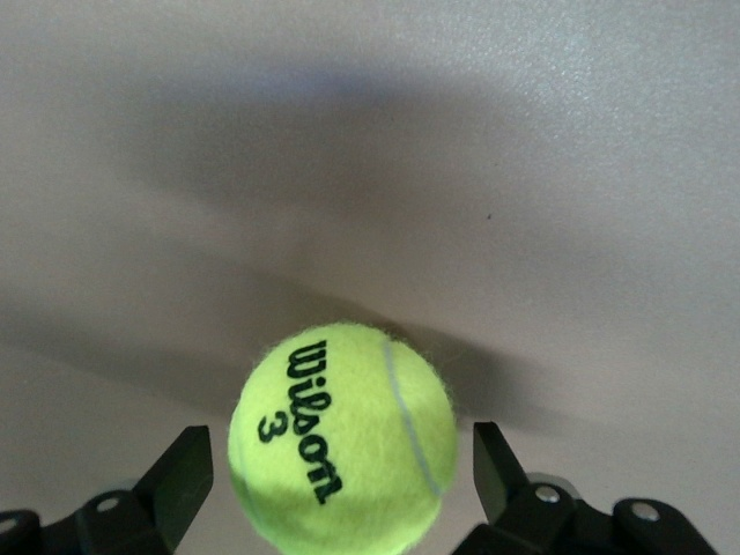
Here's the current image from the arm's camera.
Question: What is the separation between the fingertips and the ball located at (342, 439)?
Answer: My estimate: 61 millimeters.

